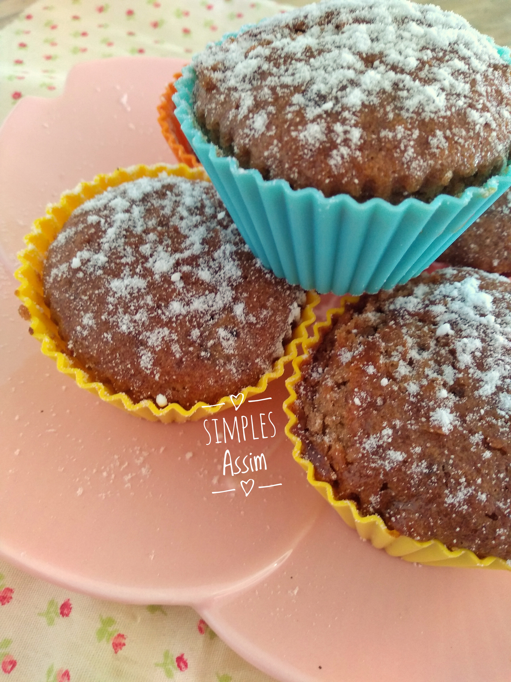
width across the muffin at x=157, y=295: 6.3 cm
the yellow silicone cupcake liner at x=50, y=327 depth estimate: 14.5 cm
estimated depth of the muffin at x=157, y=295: 13.9 cm
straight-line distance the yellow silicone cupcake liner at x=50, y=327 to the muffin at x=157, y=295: 2.7 cm
